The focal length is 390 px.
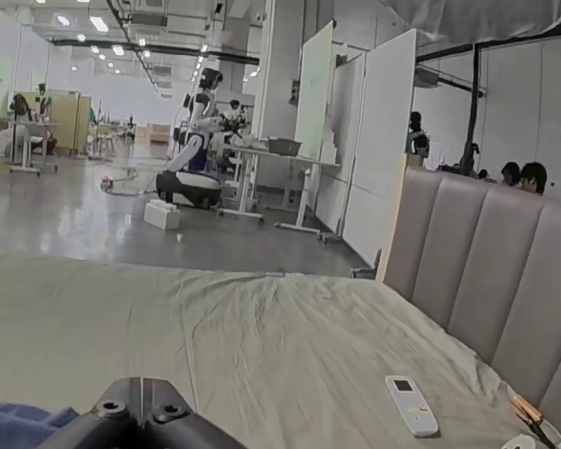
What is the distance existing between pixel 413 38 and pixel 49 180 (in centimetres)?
423.7

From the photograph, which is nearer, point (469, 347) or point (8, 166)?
point (469, 347)

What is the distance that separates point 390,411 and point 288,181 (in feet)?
15.434

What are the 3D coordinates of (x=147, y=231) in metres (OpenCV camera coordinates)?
(-1.064, 0.061, 3.028)

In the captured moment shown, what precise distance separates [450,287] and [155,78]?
6022mm

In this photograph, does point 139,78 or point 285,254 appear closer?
point 285,254

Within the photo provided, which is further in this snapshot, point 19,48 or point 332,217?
point 19,48

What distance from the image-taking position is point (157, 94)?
591.7 centimetres

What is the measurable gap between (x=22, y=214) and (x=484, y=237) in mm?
3330

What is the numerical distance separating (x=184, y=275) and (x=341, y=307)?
39.5cm

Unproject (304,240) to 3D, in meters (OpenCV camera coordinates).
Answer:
(0.227, 0.148, 3.677)

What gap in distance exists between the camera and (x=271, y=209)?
4.813 meters

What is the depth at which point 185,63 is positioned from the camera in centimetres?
597.6

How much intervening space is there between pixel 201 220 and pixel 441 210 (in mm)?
2957

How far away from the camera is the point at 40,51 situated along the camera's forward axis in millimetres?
5178

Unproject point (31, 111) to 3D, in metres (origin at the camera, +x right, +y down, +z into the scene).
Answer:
(-3.794, -1.822, 5.055)

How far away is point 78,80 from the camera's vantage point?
17.839ft

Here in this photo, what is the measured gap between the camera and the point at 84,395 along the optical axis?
441mm

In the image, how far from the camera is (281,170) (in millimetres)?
5347

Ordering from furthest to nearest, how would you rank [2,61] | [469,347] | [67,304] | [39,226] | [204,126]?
[2,61]
[204,126]
[39,226]
[469,347]
[67,304]

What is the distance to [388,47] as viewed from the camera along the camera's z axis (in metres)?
3.008

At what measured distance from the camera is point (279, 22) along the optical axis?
5.240 m

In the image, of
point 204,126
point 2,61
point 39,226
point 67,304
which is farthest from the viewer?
point 2,61
